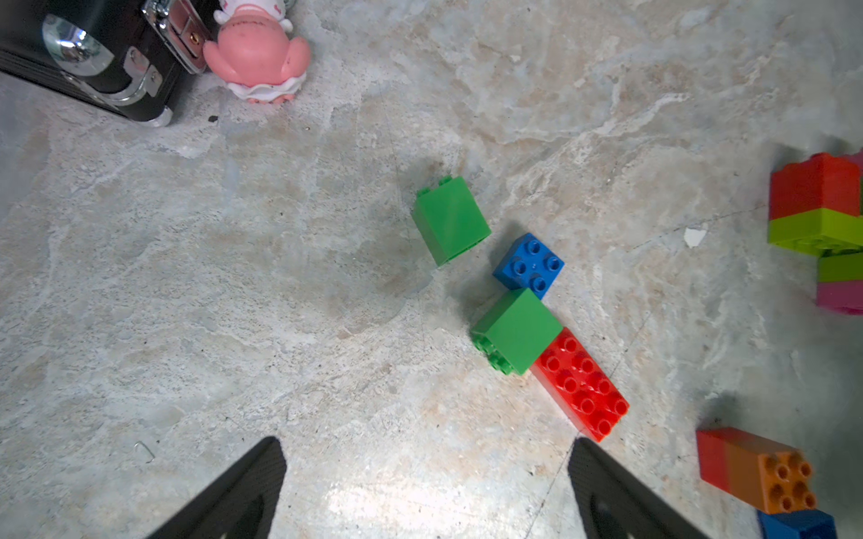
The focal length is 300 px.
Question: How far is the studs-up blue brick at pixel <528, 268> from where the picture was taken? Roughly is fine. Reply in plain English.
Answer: The z-distance from the camera to the studs-up blue brick at pixel <528, 268> is 20 cm.

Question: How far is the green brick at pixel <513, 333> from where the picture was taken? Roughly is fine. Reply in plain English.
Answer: The z-distance from the camera to the green brick at pixel <513, 333> is 18 cm.

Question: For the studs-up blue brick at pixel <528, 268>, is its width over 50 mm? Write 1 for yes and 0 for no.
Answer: 0

